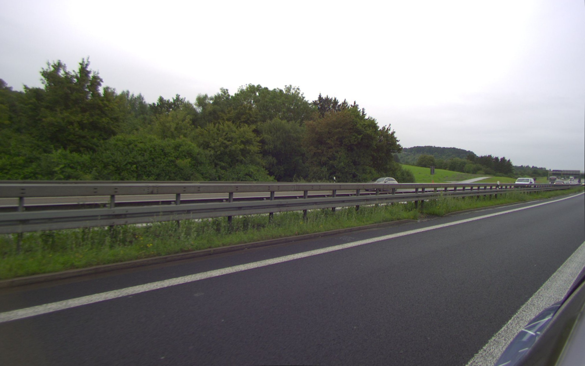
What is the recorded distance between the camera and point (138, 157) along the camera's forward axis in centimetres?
2138

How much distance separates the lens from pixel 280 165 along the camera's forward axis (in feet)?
149

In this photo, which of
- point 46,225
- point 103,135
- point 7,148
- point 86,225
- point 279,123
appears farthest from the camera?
point 279,123

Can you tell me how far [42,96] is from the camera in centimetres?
2050

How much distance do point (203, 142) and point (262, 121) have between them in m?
19.0

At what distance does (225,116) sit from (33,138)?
28719 mm

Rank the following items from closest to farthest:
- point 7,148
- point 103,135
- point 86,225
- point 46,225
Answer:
1. point 46,225
2. point 86,225
3. point 7,148
4. point 103,135

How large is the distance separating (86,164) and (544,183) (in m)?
44.0

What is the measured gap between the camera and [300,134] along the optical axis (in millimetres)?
45118

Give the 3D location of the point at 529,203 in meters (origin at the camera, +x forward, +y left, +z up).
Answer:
(20.12, -16.02, -1.53)

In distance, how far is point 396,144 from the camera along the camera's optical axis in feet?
139

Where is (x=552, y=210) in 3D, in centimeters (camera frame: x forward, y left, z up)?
(1550, -1350, -152)

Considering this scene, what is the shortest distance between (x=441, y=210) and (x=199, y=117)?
1639 inches

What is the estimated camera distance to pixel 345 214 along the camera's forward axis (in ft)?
31.9

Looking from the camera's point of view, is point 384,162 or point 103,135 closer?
point 103,135

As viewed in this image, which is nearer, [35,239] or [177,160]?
[35,239]

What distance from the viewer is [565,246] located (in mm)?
6971

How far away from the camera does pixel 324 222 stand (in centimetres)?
906

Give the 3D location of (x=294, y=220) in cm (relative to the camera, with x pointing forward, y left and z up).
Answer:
(853, -16, -112)

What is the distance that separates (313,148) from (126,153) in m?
20.6

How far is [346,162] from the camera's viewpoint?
1457 inches

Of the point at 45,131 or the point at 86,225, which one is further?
the point at 45,131

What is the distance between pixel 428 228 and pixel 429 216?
147 inches
